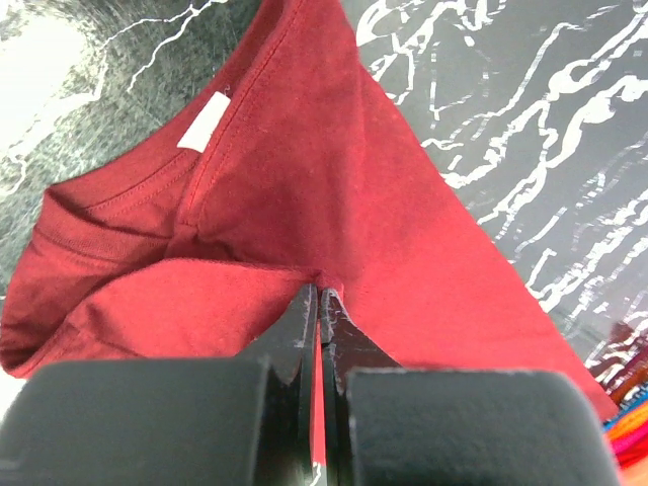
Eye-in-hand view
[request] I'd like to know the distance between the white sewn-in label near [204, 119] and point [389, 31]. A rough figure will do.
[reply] 4 inches.
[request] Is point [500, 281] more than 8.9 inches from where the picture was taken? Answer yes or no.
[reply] Yes.
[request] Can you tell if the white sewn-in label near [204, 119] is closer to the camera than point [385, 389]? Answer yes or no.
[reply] No.
